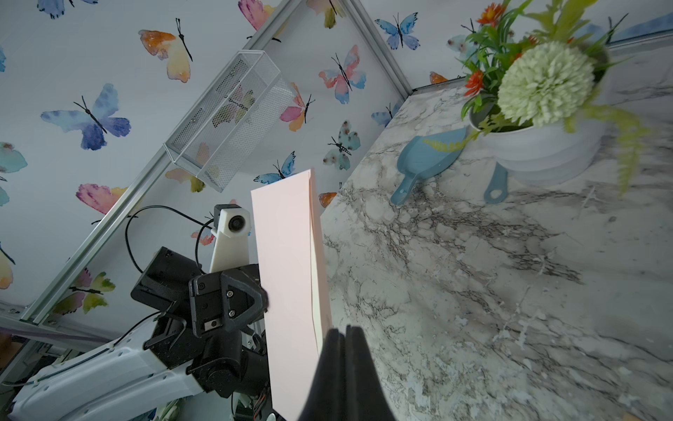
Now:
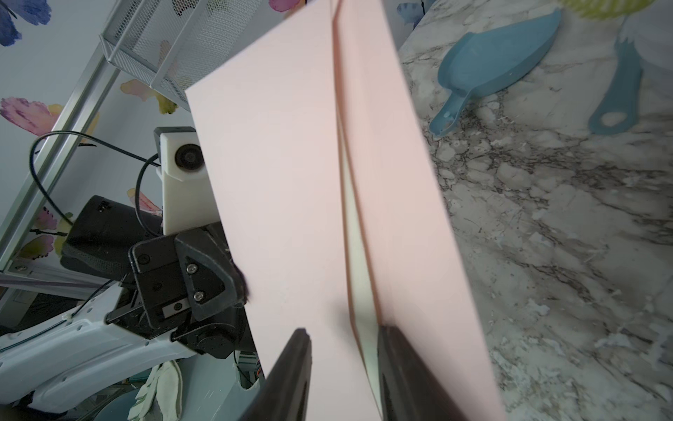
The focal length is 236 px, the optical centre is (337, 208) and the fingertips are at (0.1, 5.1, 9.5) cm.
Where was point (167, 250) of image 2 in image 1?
[215, 281]
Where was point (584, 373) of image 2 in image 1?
[487, 361]
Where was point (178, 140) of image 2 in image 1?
[232, 213]
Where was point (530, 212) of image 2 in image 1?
[455, 255]
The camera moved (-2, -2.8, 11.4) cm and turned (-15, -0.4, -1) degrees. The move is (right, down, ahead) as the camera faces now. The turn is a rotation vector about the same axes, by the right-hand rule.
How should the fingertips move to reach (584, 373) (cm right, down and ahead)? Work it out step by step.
In image 1: (487, 361)
Lens distortion: small
Corrected for the turn = (487, 361) rotated by (15, 0.4, 1) degrees = (469, 287)
Shift in x = 469 - 584 = -115 px
Pixels from centre = 469 - 337 = 132 px
Depth = (focal length * move right - pixels from centre * move ahead) / shift = (236 * (-2) - 132 * 11.4) / (-115) = (-472 - 1504.8) / (-115) = -1976.8 / (-115) = 17.2 cm
Right of the camera: about 18.1 cm
Down from the camera: about 11.3 cm
From the fingertips = (right, down, depth) - fingertips = (18.1, 11.3, 17.2) - (0.1, 5.1, 9.5) = (18.0, 6.2, 7.7) cm
Between the fingers? no
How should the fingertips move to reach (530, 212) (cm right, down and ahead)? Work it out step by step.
In image 1: (455, 255)
Lens distortion: small
Corrected for the turn = (455, 255) rotated by (15, 0.4, 1) degrees = (455, 195)
Shift in x = 455 - 530 = -75 px
Pixels from centre = 455 - 337 = 118 px
Depth = (focal length * move right - pixels from centre * move ahead) / shift = (236 * (-2) - 118 * 11.4) / (-75) = (-472 - 1345.2) / (-75) = -1817.2 / (-75) = 24.2 cm
Right of the camera = (x - centre x) * depth / focal length = (530 - 337) * 24.2 / 236 = 19.8 cm
Down from the camera = (y - centre y) * depth / focal length = (212 - 208) * 24.2 / 236 = 0.4 cm
From the fingertips = (right, down, depth) - fingertips = (19.8, 0.4, 24.2) - (0.1, 5.1, 9.5) = (19.7, -4.7, 14.7) cm
Between the fingers? no
